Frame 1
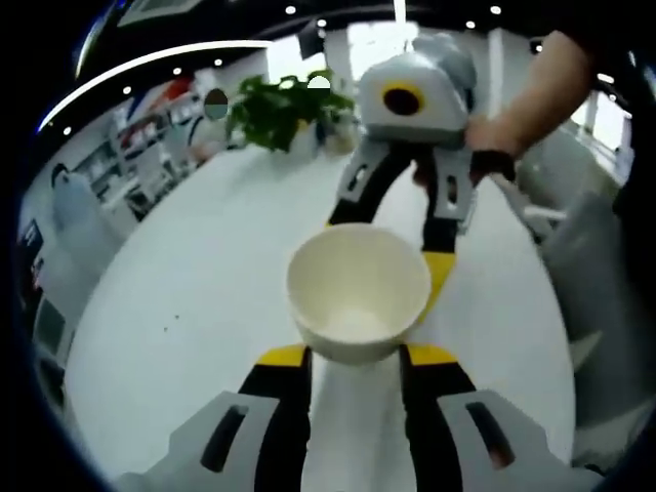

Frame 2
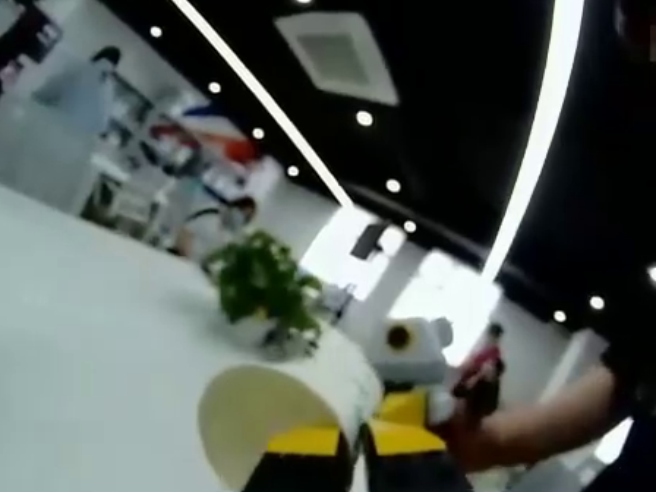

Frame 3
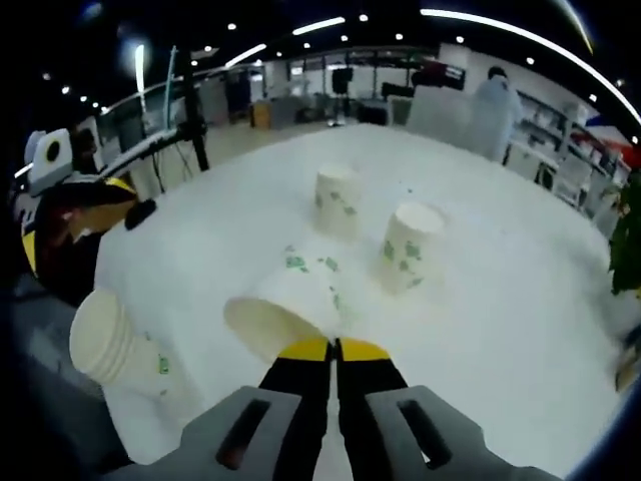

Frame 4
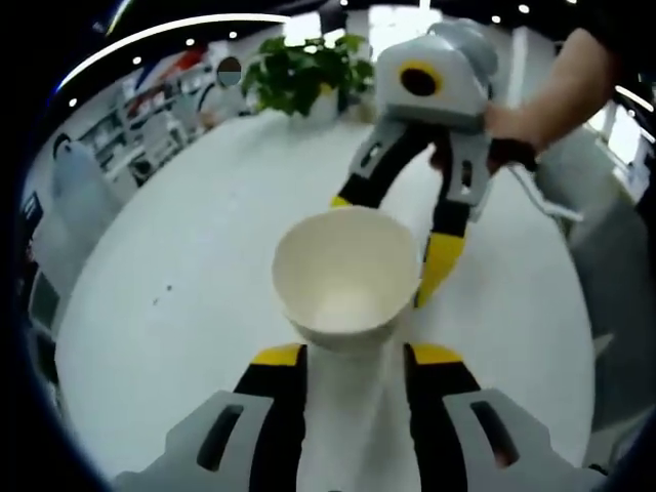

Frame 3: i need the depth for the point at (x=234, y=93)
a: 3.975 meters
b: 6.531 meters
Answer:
a
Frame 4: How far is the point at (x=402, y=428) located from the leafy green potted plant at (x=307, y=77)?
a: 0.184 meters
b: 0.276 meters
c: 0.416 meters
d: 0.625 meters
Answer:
d
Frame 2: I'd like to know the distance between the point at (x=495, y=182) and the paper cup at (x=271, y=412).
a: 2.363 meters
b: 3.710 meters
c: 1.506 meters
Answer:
b
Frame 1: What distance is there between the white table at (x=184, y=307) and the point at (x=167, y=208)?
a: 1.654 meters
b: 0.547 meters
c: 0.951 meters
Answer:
b
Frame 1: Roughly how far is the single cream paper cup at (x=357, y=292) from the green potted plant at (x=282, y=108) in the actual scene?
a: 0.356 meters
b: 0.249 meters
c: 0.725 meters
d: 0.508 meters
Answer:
d
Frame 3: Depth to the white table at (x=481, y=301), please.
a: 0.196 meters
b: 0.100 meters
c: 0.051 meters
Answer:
a
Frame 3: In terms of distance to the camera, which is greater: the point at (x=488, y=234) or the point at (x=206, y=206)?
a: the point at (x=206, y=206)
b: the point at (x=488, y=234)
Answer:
a
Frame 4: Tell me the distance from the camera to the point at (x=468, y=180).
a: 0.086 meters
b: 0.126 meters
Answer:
b
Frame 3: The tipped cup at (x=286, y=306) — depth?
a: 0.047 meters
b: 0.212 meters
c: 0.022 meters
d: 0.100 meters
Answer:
d
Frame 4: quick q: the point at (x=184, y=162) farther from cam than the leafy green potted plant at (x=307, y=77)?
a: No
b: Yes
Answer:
b
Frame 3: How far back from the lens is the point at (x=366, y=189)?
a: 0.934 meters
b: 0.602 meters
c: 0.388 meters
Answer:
c
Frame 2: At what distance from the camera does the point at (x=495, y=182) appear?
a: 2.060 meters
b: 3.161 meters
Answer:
b
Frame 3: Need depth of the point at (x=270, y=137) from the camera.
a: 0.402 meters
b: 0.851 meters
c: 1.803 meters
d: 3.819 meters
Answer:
d
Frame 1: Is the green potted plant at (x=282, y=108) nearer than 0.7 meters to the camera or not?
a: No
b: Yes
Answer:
b
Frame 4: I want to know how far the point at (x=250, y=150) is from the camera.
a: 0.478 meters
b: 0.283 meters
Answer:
a
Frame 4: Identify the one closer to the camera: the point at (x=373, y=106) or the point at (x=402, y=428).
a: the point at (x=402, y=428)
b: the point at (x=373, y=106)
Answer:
a
